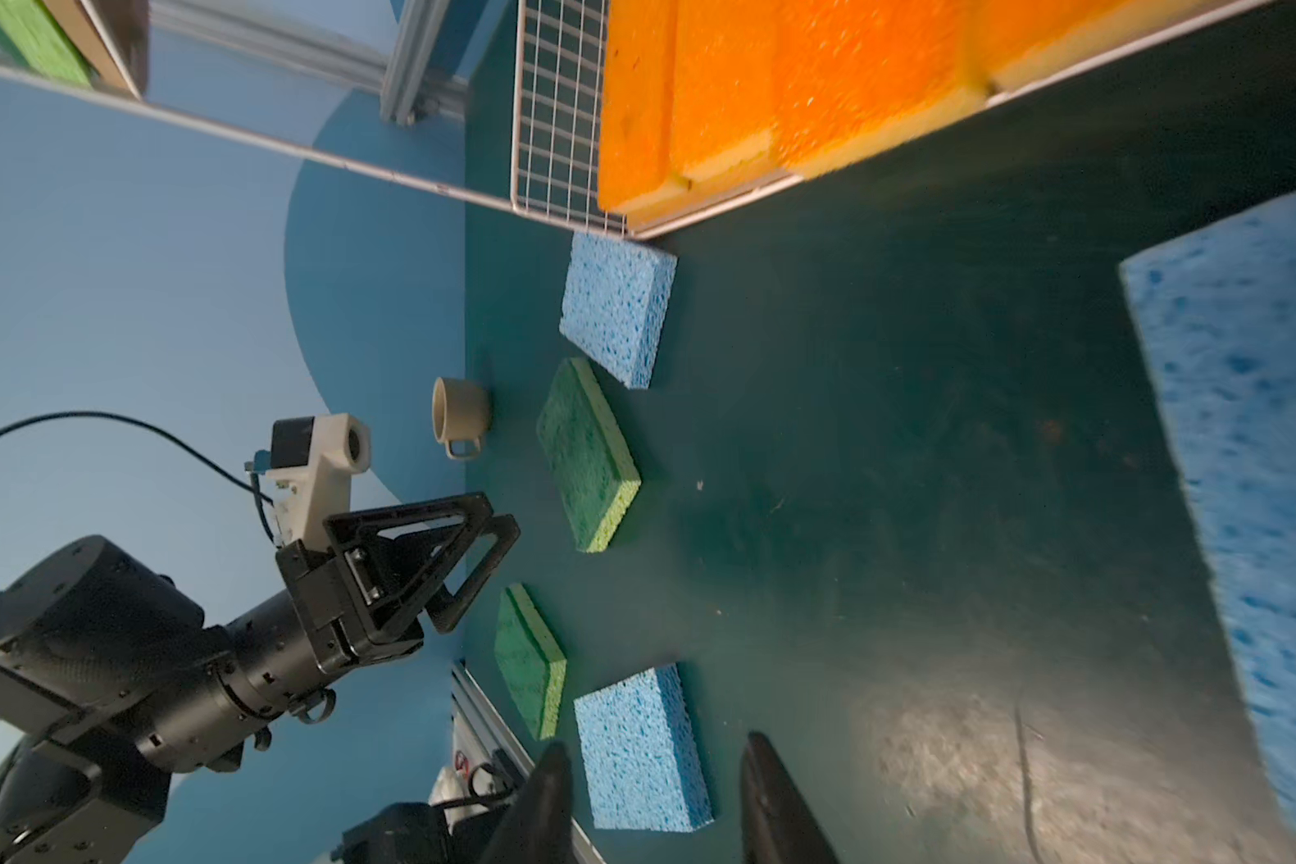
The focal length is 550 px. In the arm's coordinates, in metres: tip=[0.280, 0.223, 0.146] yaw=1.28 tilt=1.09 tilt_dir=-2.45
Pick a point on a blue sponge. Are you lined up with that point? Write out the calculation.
Blue sponge: pixel (632, 719)
Where the gripper would land if lowered straight down: (1025, 662)
Gap right in the image ≈ -0.206 m
Gap up in the image ≈ -0.078 m
Image right, in the arm's axes = (cos(yaw), sin(yaw)) = (cos(1.28), sin(1.28)) = (0.287, 0.958)
Image up, in the arm's axes = (-sin(yaw), cos(yaw)) = (-0.958, 0.287)
Move = gap right × image right + gap up × image up = -0.206 × (0.287, 0.958) + (-0.078) × (-0.958, 0.287) = (0.016, -0.220) m
Goal = tip + move = (0.280, 0.223) + (0.016, -0.220) = (0.296, 0.003) m
Length of the move = √(0.016² + (-0.220)²) = 0.221 m
Lined up (within 0.02 m)? 0.221 ≥ 0.02, so no
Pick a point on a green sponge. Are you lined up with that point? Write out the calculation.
Green sponge: pixel (583, 445)
Where the gripper would land if lowered straight down: (1025, 662)
Gap right in the image ≈ -0.273 m
Gap up in the image ≈ 0.080 m
Image right, in the arm's axes = (cos(yaw), sin(yaw)) = (cos(1.28), sin(1.28)) = (0.287, 0.958)
Image up, in the arm's axes = (-sin(yaw), cos(yaw)) = (-0.958, 0.287)
Move = gap right × image right + gap up × image up = -0.273 × (0.287, 0.958) + 0.080 × (-0.958, 0.287) = (-0.155, -0.239) m
Goal = tip + move = (0.280, 0.223) + (-0.155, -0.239) = (0.125, -0.016) m
Length of the move = √((-0.155)² + (-0.239)²) = 0.285 m
Lined up (within 0.02 m)? 0.285 ≥ 0.02, so no
